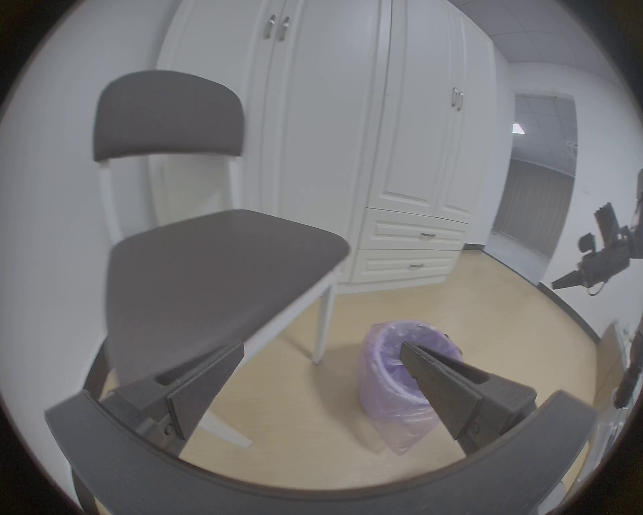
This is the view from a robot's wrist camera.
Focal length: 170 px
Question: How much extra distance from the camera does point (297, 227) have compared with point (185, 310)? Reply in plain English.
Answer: The gap is 0.232 m.

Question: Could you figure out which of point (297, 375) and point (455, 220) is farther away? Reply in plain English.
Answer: That's point (455, 220).

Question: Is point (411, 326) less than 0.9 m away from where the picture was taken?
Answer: yep

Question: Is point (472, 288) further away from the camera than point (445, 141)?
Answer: yep

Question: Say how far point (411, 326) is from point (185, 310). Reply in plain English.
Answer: 0.482 m or so.

